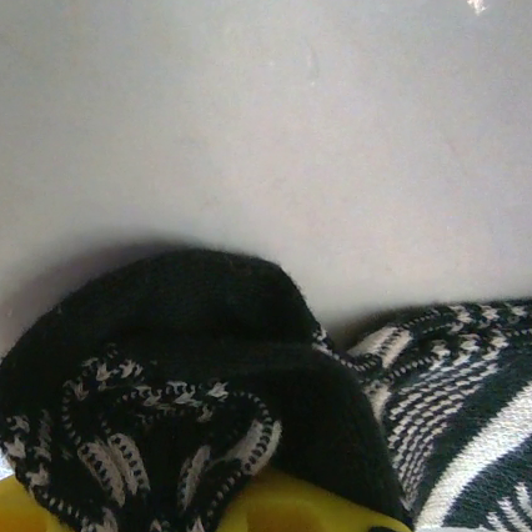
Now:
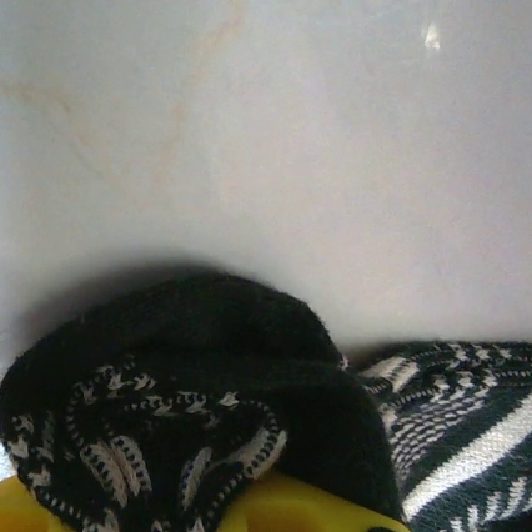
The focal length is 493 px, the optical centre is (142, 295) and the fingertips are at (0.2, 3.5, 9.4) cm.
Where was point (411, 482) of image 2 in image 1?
[440, 460]
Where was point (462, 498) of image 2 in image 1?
[506, 476]
